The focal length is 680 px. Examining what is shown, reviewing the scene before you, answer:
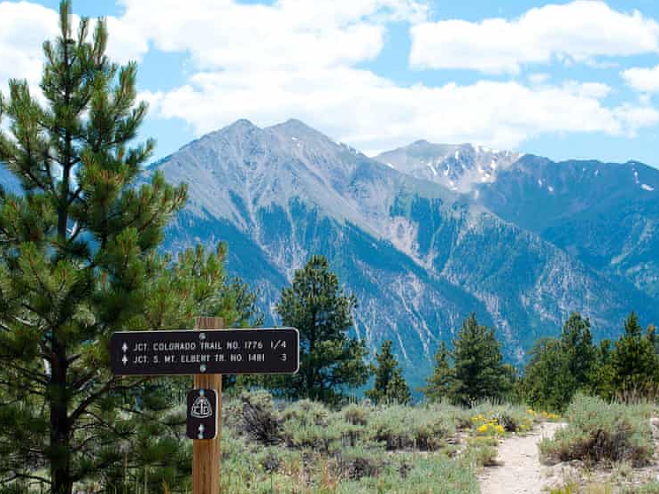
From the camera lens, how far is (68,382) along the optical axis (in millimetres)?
8336

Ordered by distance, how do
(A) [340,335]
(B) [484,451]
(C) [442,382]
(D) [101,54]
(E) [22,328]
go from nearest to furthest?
(E) [22,328] < (D) [101,54] < (B) [484,451] < (A) [340,335] < (C) [442,382]

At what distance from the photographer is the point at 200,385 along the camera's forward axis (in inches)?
225

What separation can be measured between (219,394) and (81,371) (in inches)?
131

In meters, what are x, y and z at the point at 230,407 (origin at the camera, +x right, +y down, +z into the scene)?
(-2.12, 3.44, 14.46)

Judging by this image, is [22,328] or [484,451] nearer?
[22,328]

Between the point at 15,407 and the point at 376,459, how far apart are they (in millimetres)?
5396

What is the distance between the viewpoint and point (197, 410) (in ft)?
18.6

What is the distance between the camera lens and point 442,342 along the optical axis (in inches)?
2070

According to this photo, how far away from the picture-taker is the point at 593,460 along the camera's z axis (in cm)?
1017

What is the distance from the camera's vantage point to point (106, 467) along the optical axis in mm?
7920

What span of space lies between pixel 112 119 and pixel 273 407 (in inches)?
317

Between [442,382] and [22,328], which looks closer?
[22,328]

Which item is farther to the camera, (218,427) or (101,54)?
(101,54)

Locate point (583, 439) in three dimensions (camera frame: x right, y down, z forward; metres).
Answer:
(3.86, 2.93, 10.39)

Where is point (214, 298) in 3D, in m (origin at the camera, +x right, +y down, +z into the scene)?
(-1.40, 0.63, 8.21)

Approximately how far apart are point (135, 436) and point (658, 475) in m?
6.77

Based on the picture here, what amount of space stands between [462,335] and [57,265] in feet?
116

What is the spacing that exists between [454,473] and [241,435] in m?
5.12

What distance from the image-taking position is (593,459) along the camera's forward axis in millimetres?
10239

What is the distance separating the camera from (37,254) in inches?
284

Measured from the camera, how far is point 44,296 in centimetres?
739

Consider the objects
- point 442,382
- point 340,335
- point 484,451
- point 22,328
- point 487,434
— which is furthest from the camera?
point 442,382
